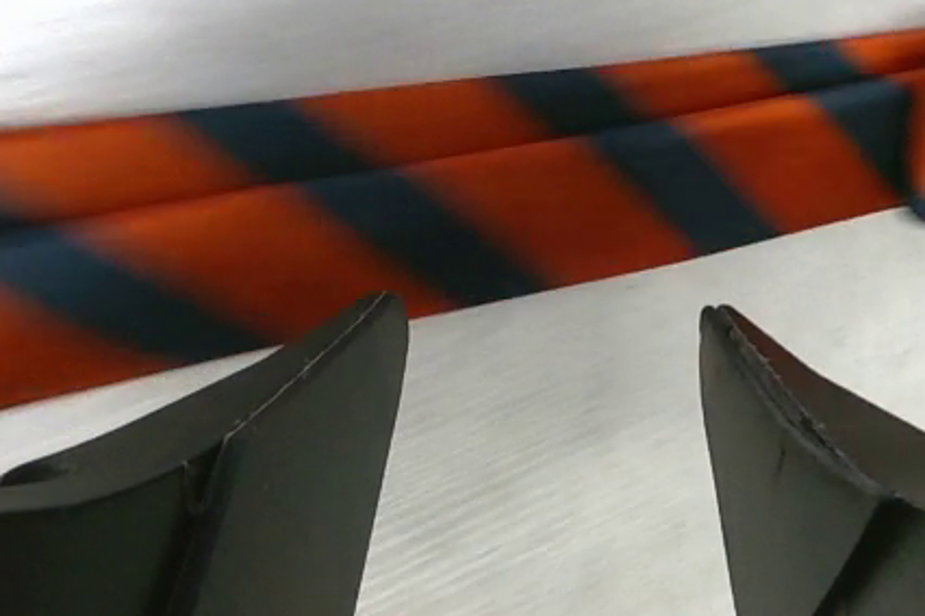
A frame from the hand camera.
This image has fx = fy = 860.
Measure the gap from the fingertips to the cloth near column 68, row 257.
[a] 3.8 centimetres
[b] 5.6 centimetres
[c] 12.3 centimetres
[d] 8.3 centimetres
d
